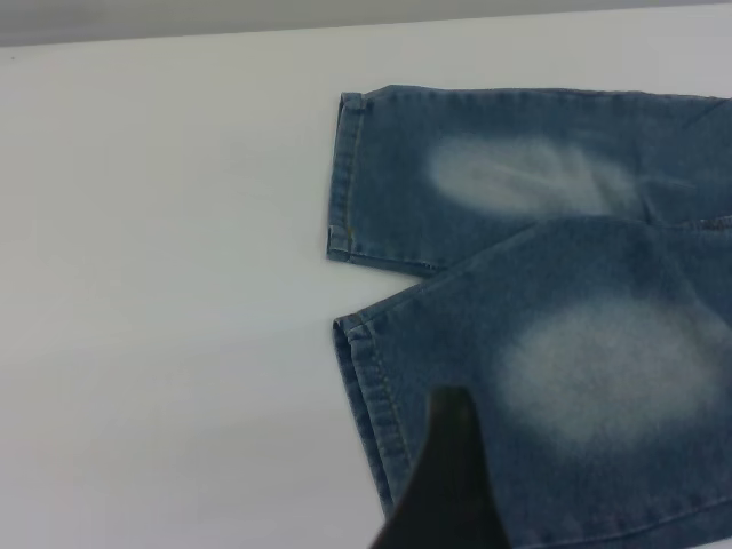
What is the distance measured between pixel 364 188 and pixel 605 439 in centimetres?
27.0

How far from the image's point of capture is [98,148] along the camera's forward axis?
590 mm

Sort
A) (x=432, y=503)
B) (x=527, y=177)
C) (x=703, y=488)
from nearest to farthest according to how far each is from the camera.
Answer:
(x=432, y=503) < (x=703, y=488) < (x=527, y=177)

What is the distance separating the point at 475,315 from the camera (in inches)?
19.36

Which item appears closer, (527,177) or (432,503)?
(432,503)

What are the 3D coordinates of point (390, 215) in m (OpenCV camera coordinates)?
(0.015, -0.054, 0.558)

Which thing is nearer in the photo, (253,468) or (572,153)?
(253,468)

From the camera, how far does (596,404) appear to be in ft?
1.50

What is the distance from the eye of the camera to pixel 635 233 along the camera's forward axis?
0.54 metres

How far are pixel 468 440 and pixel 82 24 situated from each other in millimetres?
724

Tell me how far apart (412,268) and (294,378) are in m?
0.12

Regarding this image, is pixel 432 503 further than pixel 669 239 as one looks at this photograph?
No

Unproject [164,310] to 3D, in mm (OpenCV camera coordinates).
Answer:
(-148, 19, 501)

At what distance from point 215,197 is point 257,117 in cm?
10.0

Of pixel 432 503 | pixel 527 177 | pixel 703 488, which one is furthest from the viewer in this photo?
pixel 527 177

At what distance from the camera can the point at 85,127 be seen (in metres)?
0.60

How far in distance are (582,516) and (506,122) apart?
1.154 feet

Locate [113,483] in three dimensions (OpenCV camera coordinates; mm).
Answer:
(-155, 120, 424)

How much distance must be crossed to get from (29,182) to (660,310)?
49.0cm

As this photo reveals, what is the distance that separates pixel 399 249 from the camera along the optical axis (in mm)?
537

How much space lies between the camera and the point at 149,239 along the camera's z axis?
53.8 cm

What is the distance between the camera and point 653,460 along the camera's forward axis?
43.7 centimetres

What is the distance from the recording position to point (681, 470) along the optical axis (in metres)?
0.43
